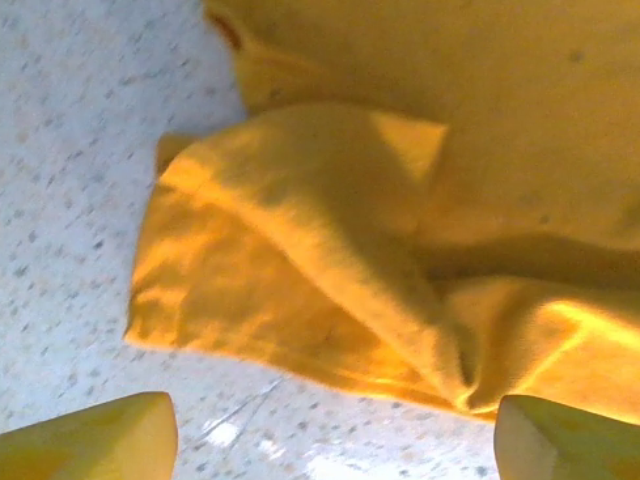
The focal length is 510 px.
Say the move that gets the fingers lined up with the cloth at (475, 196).
A) 48 millimetres to the right, 5 millimetres up B) 48 millimetres to the left, 5 millimetres up
A
What's the approach distance from the fingertips to the cloth?
A) 66 millimetres B) 94 millimetres
B
